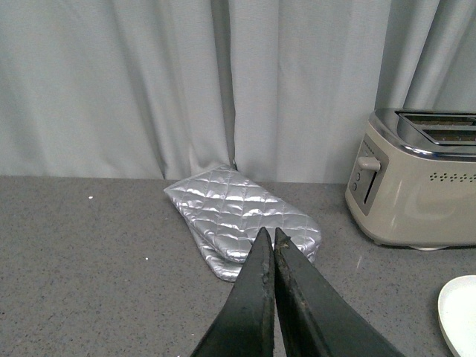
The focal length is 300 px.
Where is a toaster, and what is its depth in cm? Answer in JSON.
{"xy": [410, 191], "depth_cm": 42.3}
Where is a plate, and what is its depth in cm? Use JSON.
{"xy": [457, 300], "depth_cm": 40.2}
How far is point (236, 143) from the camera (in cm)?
58.9
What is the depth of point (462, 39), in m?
0.523
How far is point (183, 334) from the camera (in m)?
0.359
